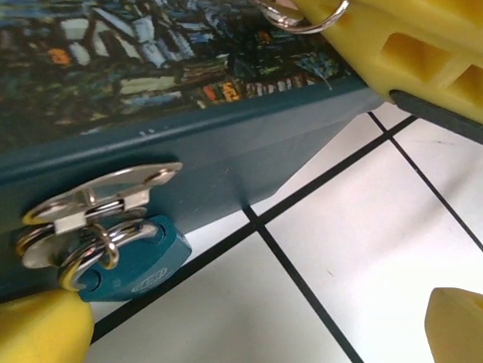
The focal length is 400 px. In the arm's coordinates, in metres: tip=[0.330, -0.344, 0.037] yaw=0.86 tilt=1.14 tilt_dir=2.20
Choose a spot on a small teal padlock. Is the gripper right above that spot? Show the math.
Small teal padlock: at (142, 261)
Spot straight below the gripper: (214, 331)
Offset right in the image ≈ -0.029 m
Offset up in the image ≈ 0.007 m
Image right, in the arm's axes = (cos(yaw), sin(yaw)) = (cos(0.86), sin(0.86)) = (0.652, 0.758)
Image up, in the arm's axes = (-sin(yaw), cos(yaw)) = (-0.758, 0.652)
Move = offset right · image right + offset up · image up = -0.029 · (0.652, 0.758) + 0.007 · (-0.758, 0.652) = (-0.024, -0.017) m
New position = tip + move = (0.330, -0.344) + (-0.024, -0.017) = (0.306, -0.361) m
Length of the move = √((-0.024)² + (-0.017)²) = 0.029 m
Lined up (within 0.02 m)? 0.029 ≥ 0.02, so no
